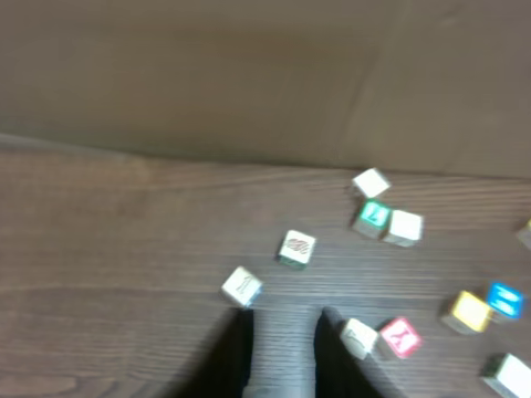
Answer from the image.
Is the numbered cube at (299,242) rightward of where the gripper currently is?
Yes.

Where does the letter cube at (466,316) sit laterally compared with the fingertips?
19.6 centimeters to the right.

how far ahead along the gripper direction is the numbered cube at (299,242)
~25.7 centimeters.

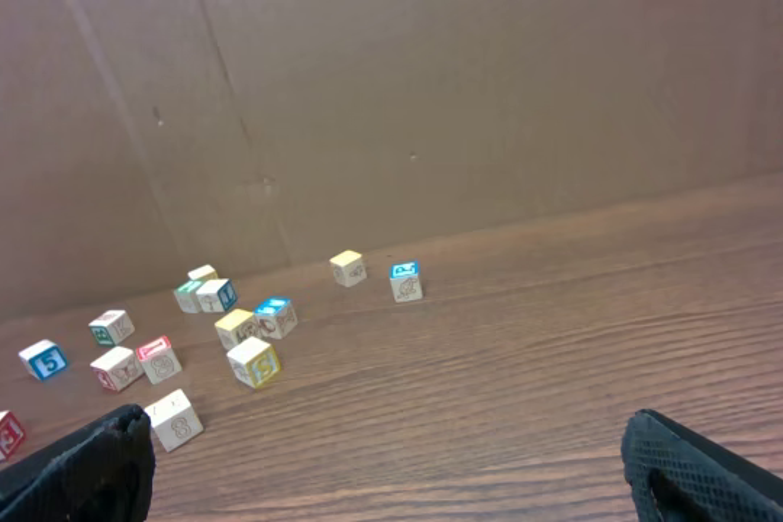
Is the numbered cube at (176,425) rightward of where the gripper currently is?
No.

Where does the letter cube at (160,361) sit laterally compared with the fingertips?
23.3 centimeters to the left.

how far ahead along the gripper direction is the numbered cube at (176,425)
~20.3 centimeters.

